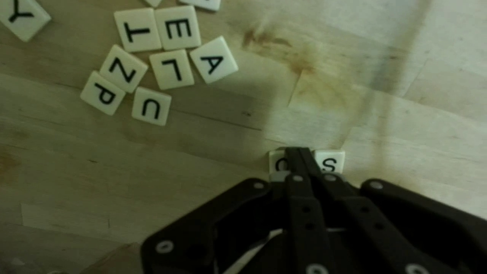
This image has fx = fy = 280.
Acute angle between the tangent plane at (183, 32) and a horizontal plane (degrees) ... 1
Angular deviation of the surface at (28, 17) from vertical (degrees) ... 87
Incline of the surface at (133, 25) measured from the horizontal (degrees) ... 2
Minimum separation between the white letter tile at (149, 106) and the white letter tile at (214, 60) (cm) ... 2
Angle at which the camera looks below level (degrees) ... 60
